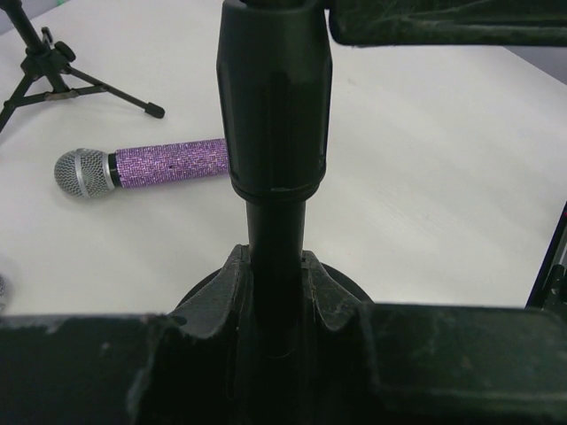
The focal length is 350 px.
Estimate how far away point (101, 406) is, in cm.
3.1
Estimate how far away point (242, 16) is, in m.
0.07
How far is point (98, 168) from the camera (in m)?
0.33
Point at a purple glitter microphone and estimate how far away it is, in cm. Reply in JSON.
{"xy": [87, 173], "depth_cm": 32.8}
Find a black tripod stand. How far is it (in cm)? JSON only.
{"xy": [48, 59], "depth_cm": 34.9}
